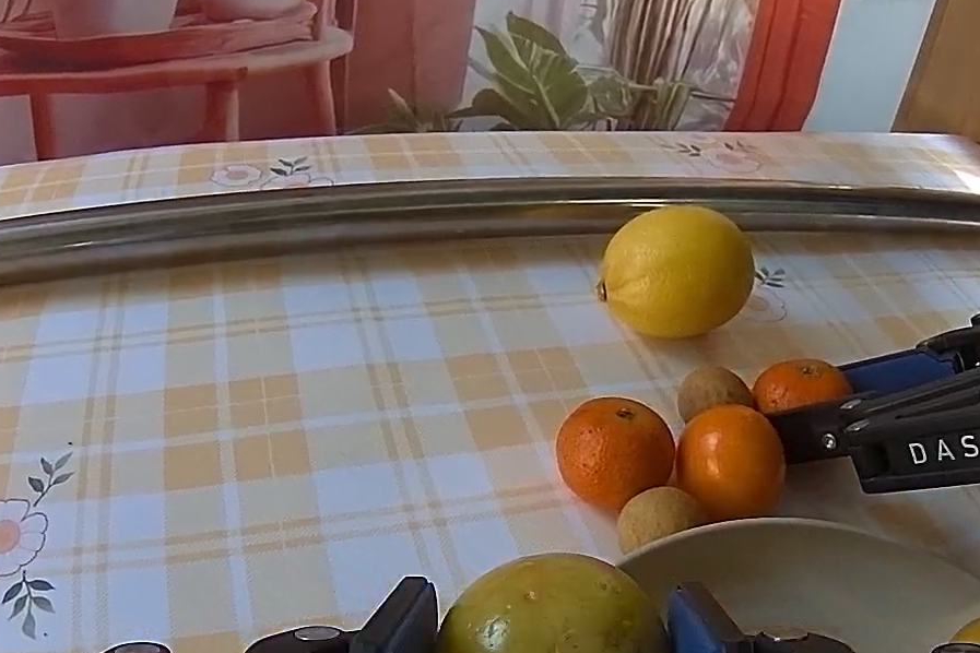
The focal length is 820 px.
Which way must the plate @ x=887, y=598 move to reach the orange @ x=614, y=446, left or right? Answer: left
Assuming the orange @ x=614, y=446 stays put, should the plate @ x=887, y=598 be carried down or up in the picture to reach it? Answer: up
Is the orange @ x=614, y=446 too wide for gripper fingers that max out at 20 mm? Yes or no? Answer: yes
